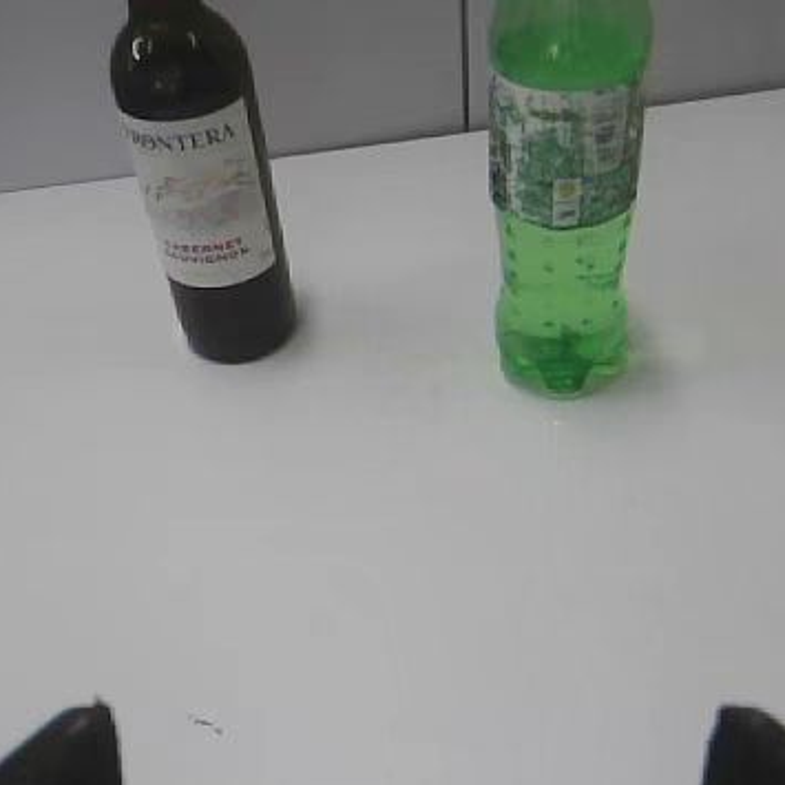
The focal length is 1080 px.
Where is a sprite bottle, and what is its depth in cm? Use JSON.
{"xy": [569, 60], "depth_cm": 40.7}
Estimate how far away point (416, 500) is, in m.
0.485
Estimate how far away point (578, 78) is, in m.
0.407
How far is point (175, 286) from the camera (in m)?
0.541
